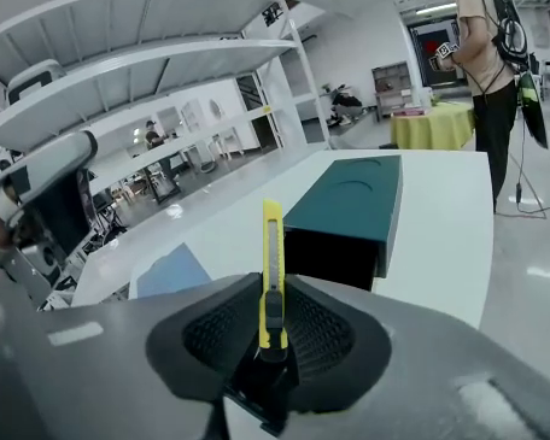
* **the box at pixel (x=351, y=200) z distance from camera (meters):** 0.26
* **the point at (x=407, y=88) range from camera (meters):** 2.80
